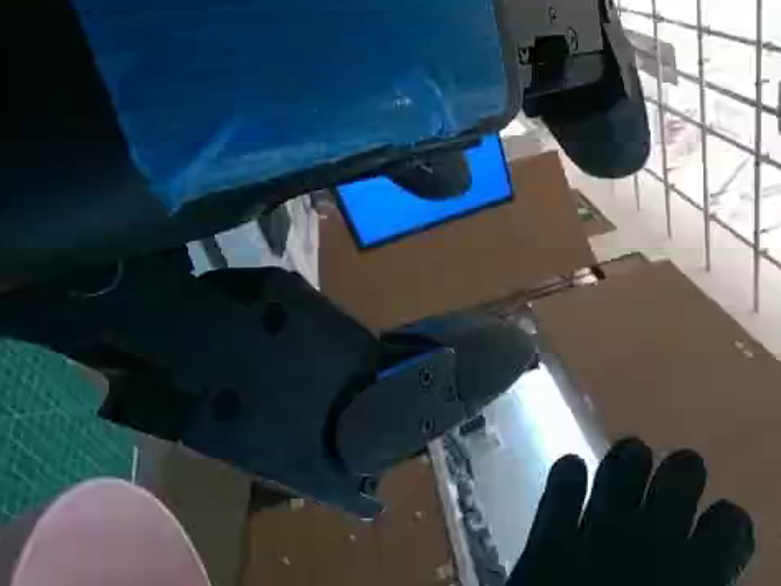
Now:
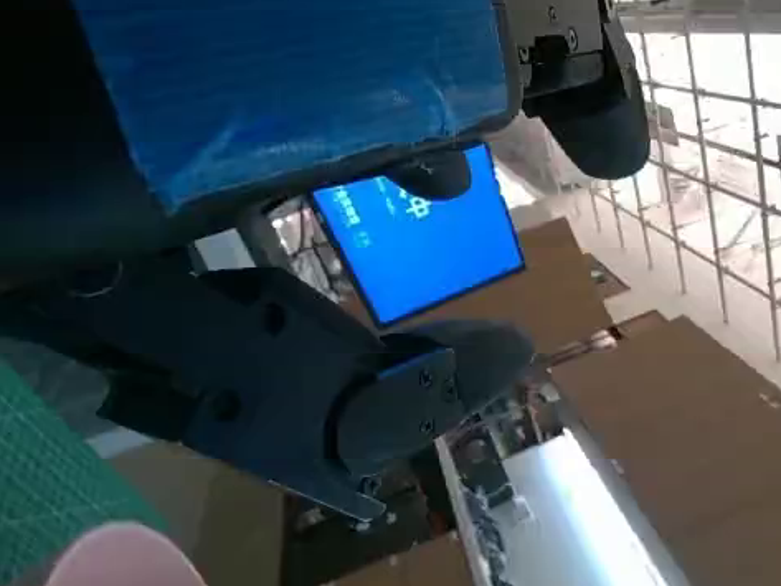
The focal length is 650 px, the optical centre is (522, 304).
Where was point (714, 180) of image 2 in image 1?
[710, 124]
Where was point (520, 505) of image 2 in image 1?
[491, 435]
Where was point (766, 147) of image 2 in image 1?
[767, 94]
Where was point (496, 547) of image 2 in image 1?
[465, 473]
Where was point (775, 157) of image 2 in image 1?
[774, 105]
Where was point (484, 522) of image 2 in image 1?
[455, 448]
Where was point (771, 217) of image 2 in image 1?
[764, 166]
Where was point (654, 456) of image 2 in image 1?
[626, 395]
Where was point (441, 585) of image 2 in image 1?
[410, 505]
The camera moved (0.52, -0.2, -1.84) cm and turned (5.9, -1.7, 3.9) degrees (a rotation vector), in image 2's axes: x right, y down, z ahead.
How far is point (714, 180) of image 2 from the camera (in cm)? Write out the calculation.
Same point in image 1: (710, 124)
Lens distortion: small
With the camera's turn undone = (710, 124) rotated by (-5.9, 1.7, -3.9) degrees = (716, 180)
Shift in x = 716 - 714 = 2 px, too small to triangulate
Estimated depth ≈ 438.3 cm
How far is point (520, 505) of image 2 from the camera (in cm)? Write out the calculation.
Same point in image 1: (491, 435)
Lens distortion: small
With the camera's turn undone = (491, 435) rotated by (-5.9, 1.7, -3.9) degrees = (521, 507)
Shift in y = 507 - 505 = 2 px, too small to triangulate
Estimated depth ≈ 293.9 cm
